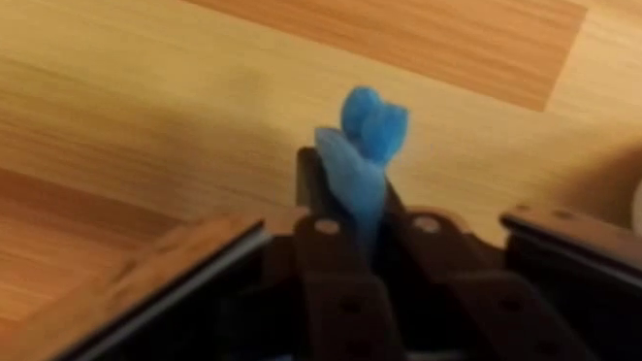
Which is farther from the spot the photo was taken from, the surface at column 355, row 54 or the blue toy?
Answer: the surface at column 355, row 54
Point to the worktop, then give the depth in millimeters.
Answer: column 44, row 33, 186mm
